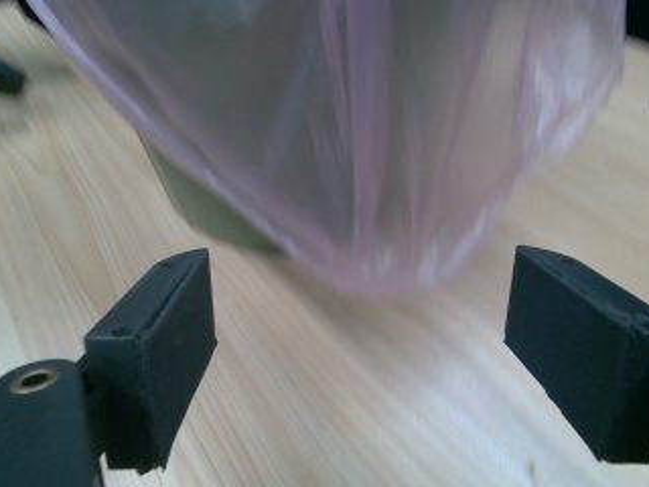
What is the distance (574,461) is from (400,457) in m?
0.065

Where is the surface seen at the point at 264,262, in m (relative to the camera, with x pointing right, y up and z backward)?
(-0.031, -0.010, -0.229)

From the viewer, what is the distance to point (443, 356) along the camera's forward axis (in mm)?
193

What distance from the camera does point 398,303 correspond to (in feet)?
0.694

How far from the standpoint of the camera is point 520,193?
264mm

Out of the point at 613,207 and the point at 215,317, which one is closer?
the point at 215,317

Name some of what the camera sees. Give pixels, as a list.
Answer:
- bag [351, 122]

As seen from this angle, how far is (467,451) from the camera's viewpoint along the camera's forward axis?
166 millimetres

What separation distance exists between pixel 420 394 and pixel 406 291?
0.052 metres

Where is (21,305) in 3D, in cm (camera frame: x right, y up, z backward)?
(-14.8, -3.0, -21.3)

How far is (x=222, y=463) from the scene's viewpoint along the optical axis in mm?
165

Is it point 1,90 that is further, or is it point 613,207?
point 1,90

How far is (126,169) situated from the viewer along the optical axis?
0.281m

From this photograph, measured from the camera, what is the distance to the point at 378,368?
19.0 cm

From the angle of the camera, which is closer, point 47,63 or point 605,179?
point 605,179

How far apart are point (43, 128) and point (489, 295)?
0.316 meters

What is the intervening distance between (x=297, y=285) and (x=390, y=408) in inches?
2.92

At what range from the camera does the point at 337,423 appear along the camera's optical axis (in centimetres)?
17.4
